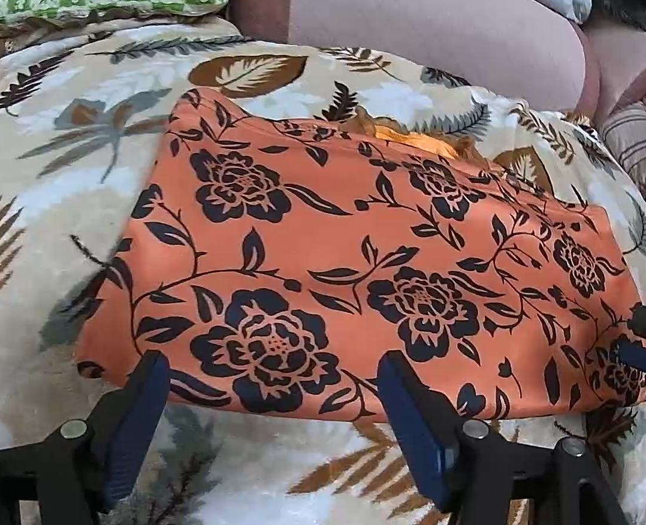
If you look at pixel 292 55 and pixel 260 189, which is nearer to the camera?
pixel 260 189

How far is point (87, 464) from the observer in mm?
59

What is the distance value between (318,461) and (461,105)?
0.483m

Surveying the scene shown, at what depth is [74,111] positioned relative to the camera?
30.0 centimetres

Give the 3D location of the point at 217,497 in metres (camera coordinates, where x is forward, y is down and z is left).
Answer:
(0.153, 0.119, 0.049)

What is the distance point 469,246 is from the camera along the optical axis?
271 mm

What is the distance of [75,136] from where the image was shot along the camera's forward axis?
0.277 meters

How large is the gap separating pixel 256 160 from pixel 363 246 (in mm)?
104

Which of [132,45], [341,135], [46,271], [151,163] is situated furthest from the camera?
[132,45]

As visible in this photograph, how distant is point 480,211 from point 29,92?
51.8 cm

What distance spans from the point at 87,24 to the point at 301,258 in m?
0.459

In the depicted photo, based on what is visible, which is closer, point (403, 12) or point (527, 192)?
point (527, 192)

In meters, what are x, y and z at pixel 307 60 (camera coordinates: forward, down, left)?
(0.451, -0.276, 0.013)

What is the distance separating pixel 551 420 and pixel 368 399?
0.526ft

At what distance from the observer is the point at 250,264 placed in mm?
215

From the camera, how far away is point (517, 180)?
0.368m

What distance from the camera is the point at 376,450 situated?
0.186 m

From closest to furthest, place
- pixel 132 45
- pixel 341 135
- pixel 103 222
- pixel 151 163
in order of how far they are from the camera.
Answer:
pixel 103 222 → pixel 151 163 → pixel 341 135 → pixel 132 45

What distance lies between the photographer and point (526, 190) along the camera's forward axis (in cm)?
35.6

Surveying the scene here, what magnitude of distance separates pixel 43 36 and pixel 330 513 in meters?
0.614

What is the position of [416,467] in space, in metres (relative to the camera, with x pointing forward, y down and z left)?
(0.081, 0.051, -0.025)

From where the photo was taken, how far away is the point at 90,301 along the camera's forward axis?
194 millimetres
